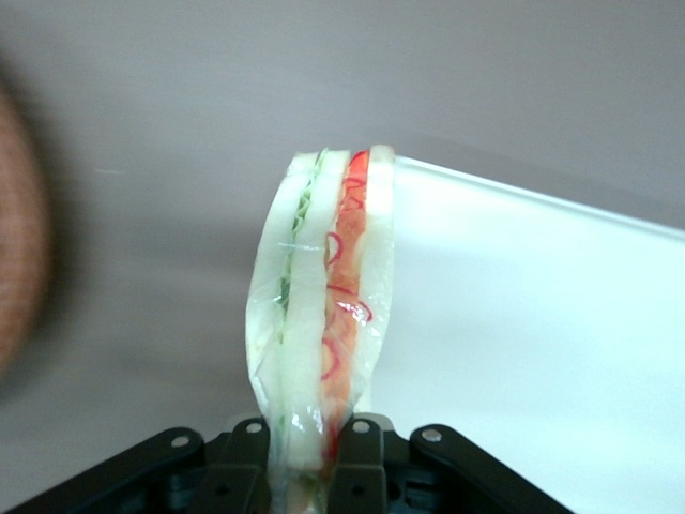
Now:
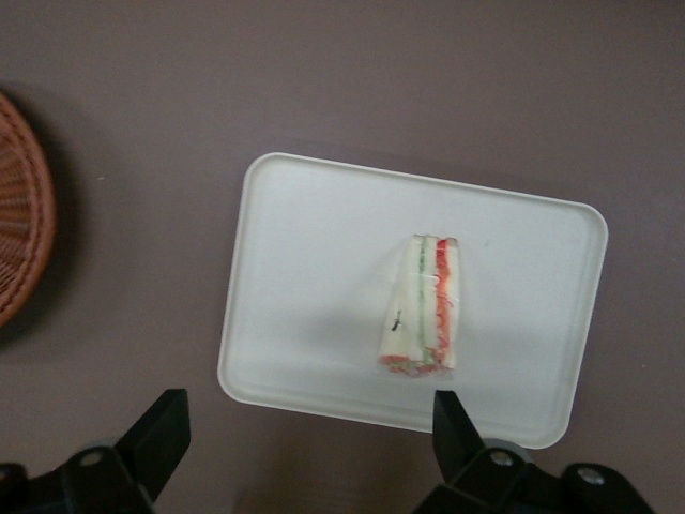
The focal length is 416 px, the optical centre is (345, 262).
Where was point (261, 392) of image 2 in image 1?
hidden
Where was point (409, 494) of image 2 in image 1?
out of view
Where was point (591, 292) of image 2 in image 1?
out of view
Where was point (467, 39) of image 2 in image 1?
out of view
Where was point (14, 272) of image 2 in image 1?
out of view
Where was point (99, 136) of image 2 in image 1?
[108, 100]
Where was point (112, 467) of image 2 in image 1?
on the gripper
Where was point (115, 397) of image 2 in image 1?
hidden
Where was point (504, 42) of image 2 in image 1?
out of view
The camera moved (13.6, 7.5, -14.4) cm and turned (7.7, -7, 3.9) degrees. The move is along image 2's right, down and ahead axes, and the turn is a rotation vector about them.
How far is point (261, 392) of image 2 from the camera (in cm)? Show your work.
Match in image 1: hidden, so can't triangulate
Estimated depth ~ 44.4 cm
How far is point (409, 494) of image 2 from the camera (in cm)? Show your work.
Match in image 1: out of view, so can't triangulate
Estimated depth ~ 45.2 cm
